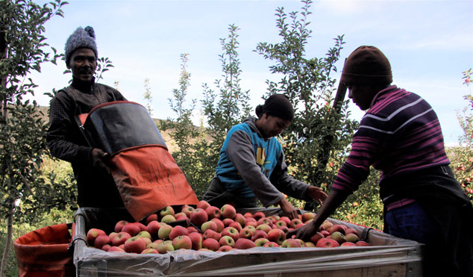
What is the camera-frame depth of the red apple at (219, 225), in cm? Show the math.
Opposite edges: (213, 218), (220, 232)
True span across the line of sight ≈ 10.0 cm
Span in pixels = sqrt((220 - 213)^2 + (232 - 218)^2) = 16 px
Focal length ≈ 380 px
Distance = focal length * true span / span in pixels = 380 * 10.0 / 16 = 237.5 cm
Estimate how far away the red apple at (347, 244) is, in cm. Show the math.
Opposite edges: (340, 245), (355, 244)
True span across the line of sight ≈ 8.3 cm
Span in pixels = sqrt((355 - 340)^2 + (245 - 244)^2) = 15 px
Distance = focal length * true span / span in pixels = 380 * 8.3 / 15 = 210.3 cm
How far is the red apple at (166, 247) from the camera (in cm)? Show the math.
Opposite edges: (156, 249), (172, 244)
True span across the line of sight ≈ 8.5 cm
Span in pixels = sqrt((172 - 156)^2 + (249 - 244)^2) = 17 px
Distance = focal length * true span / span in pixels = 380 * 8.5 / 17 = 190.0 cm
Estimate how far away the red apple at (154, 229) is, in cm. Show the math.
Opposite edges: (153, 220), (153, 237)
True span across the line of sight ≈ 9.8 cm
Span in pixels = 237 - 220 = 17 px
Distance = focal length * true span / span in pixels = 380 * 9.8 / 17 = 219.1 cm
